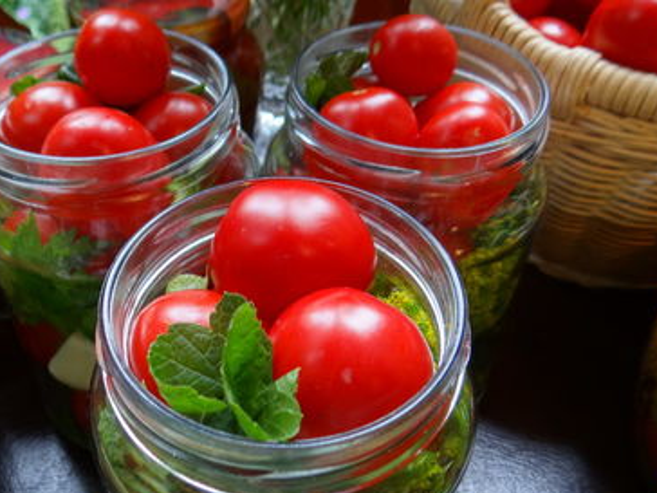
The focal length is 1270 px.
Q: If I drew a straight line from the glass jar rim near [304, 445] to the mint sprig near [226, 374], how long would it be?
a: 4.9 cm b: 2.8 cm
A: b
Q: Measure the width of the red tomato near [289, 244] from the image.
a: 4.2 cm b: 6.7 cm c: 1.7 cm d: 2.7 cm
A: a
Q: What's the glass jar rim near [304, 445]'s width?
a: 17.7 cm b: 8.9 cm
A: b
